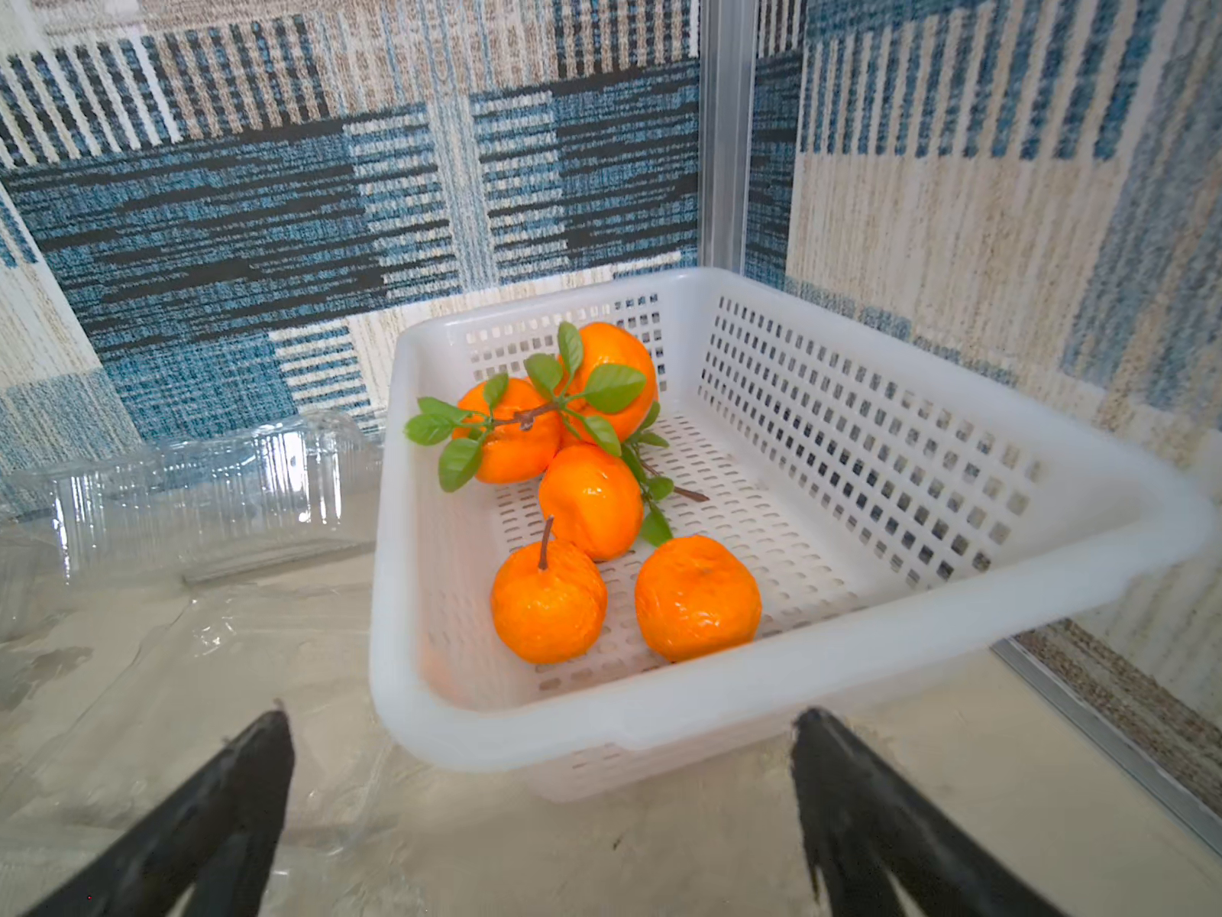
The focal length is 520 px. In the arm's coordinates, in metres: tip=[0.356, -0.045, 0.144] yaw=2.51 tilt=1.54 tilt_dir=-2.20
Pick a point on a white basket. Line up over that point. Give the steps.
White basket: at (770, 698)
Going straight down, the gripper lands: below the image
Offset right in the image ≈ 0.053 m
Offset up in the image ≈ 0.026 m
Image right, in the arm's axes = (cos(yaw), sin(yaw)) = (cos(2.51), sin(2.51)) = (-0.807, 0.590)
Image up, in the arm's axes = (-sin(yaw), cos(yaw)) = (-0.590, -0.807)
Move = offset right · image right + offset up · image up = 0.053 · (-0.807, 0.590) + 0.026 · (-0.590, -0.807) = (-0.058, 0.010) m
Goal = tip + move = (0.356, -0.045) + (-0.058, 0.010) = (0.298, -0.035) m
Length of the move = √((-0.058)² + 0.010²) = 0.059 m
Lined up before moving (within 0.02 m)? 0.059 ≥ 0.02, so no
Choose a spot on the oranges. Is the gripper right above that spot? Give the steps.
Oranges: at (592, 501)
Going straight down, the gripper lands: below the image
Offset right in the image ≈ 0.016 m
Offset up in the image ≈ 0.170 m
Image right, in the arm's axes = (cos(yaw), sin(yaw)) = (cos(2.51), sin(2.51)) = (-0.807, 0.590)
Image up, in the arm's axes = (-sin(yaw), cos(yaw)) = (-0.590, -0.807)
Move = offset right · image right + offset up · image up = 0.016 · (-0.807, 0.590) + 0.170 · (-0.590, -0.807) = (-0.113, -0.128) m
Goal = tip + move = (0.356, -0.045) + (-0.113, -0.128) = (0.243, -0.173) m
Length of the move = √((-0.113)² + (-0.128)²) = 0.171 m
Lined up (within 0.02 m)? 0.171 ≥ 0.02, so no
